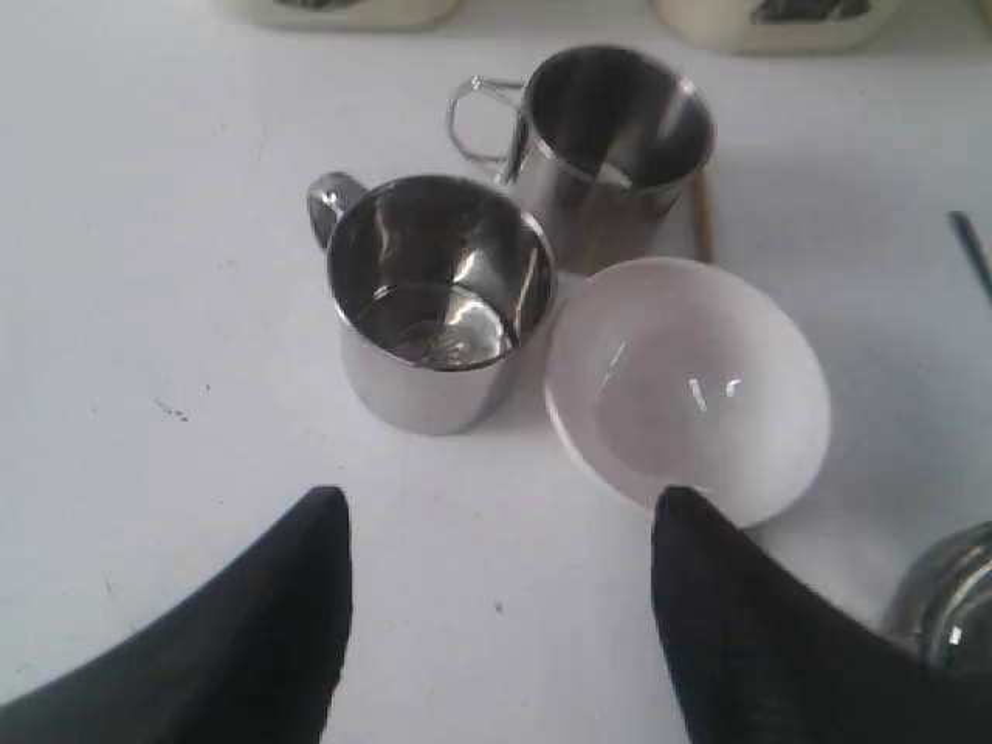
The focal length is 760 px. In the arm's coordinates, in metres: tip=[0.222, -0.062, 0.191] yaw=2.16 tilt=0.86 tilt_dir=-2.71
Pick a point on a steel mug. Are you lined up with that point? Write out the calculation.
Steel mug: at (439, 267)
Going straight down, the gripper lands at: (404, 657)
Gap right in the picture ~ 0.005 m
Gap up in the picture ~ 0.157 m
Picture right, in the arm's axes = (cos(yaw), sin(yaw)) = (cos(2.16), sin(2.16)) = (-0.556, 0.831)
Picture up, in the arm's axes = (-sin(yaw), cos(yaw)) = (-0.831, -0.556)
Move = gap right * picture right + gap up * picture up = 0.005 * (-0.556, 0.831) + 0.157 * (-0.831, -0.556) = (-0.133, -0.083) m
Target = tip + move = (0.222, -0.062) + (-0.133, -0.083) = (0.089, -0.145) m
Distance to move = sqrt((-0.133)**2 + (-0.083)**2) = 0.157 m
Lined up (within 0.02 m)? 0.157 >= 0.02, so no
